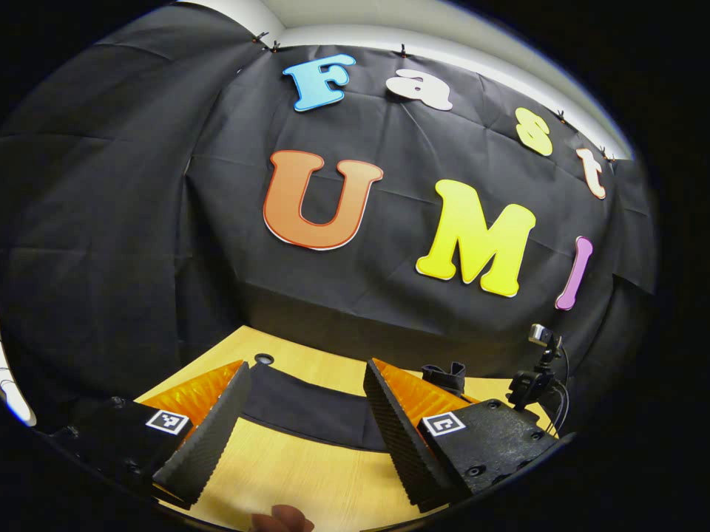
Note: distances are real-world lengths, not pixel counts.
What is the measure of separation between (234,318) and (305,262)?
1.163ft

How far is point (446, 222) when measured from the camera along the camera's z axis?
59.4 cm

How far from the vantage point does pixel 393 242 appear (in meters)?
0.616

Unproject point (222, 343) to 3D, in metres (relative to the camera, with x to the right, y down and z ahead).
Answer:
(-0.367, 0.252, 0.558)

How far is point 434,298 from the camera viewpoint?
612 mm

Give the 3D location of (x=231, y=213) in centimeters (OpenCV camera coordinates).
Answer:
(-35.6, -18.0, 60.7)

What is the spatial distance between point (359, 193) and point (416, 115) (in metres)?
0.361

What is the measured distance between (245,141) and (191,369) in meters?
0.743

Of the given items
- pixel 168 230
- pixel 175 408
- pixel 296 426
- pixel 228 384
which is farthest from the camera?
pixel 168 230

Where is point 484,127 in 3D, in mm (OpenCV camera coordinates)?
(446, -497, 553)

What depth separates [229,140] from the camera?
1.843 ft

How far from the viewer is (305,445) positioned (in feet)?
0.966

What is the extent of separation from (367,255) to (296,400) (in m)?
0.438

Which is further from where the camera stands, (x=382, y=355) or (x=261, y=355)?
(x=382, y=355)

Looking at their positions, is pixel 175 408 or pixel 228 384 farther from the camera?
pixel 228 384

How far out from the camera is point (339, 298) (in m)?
0.630

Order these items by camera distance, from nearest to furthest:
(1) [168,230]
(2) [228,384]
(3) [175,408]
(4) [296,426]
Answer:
(3) [175,408], (2) [228,384], (4) [296,426], (1) [168,230]

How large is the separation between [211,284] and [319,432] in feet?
1.986

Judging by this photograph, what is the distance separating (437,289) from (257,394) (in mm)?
524

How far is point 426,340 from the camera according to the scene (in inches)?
24.75

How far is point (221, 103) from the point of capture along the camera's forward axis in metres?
0.522

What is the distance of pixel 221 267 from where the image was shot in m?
0.643

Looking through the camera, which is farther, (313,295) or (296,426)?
(313,295)
